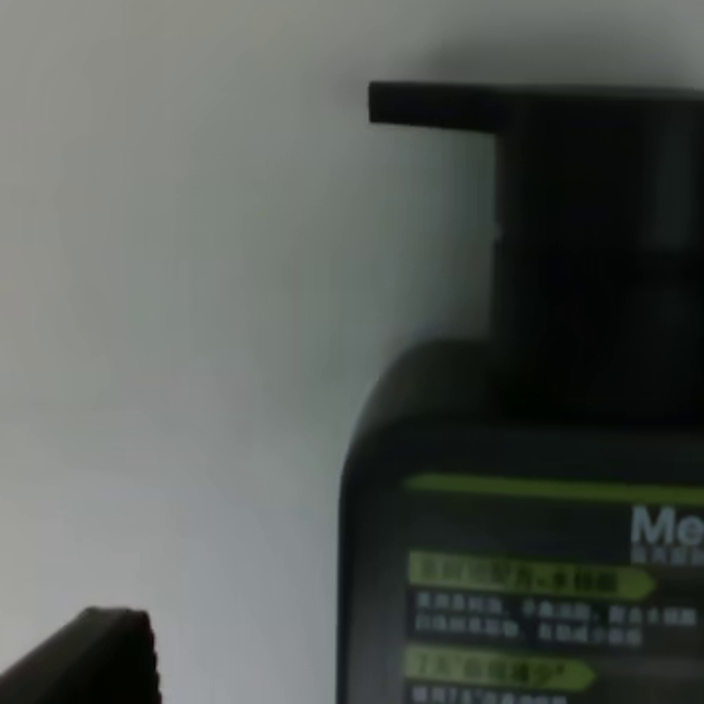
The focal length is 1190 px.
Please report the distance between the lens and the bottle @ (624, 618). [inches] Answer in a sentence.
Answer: The bottle @ (624, 618) lies at roughly 5.3 inches from the camera.
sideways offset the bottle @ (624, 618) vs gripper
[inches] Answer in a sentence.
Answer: The left/right gap between the gripper fingers and the bottle @ (624, 618) measures 0.3 inches to the right.
